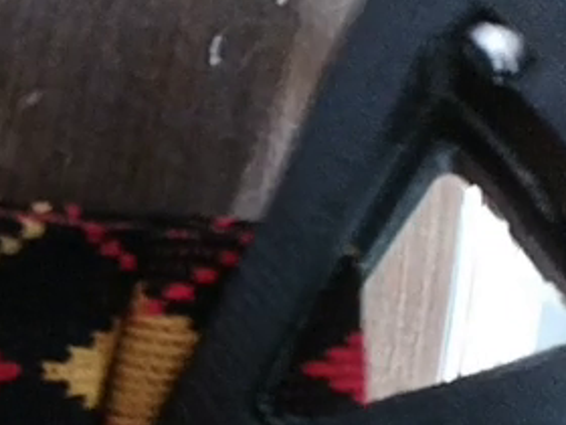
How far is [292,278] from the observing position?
0.078 metres

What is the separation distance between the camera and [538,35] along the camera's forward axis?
0.215ft

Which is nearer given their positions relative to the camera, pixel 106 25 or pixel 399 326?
pixel 106 25

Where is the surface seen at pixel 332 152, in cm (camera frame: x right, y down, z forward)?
(0.6, -0.7, 7.6)

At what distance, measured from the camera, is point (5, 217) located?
0.066 meters

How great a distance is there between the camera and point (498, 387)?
2.65 inches

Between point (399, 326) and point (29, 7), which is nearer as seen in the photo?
point (29, 7)

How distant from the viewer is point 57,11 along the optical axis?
0.081 metres

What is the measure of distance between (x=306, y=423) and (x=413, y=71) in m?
0.041

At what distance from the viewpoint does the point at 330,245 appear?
0.077 metres

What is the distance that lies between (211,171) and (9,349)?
2.02 inches

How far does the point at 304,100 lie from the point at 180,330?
0.065 m

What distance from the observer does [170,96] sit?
0.100 metres

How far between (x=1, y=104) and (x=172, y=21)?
3.4 cm

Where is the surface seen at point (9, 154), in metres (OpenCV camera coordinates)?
(-0.032, -0.007, 0.076)

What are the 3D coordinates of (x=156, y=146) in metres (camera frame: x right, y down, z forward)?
(-0.018, -0.010, 0.099)

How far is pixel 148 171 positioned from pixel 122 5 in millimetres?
24

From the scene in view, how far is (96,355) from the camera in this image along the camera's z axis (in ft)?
0.249

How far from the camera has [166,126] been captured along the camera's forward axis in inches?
3.94
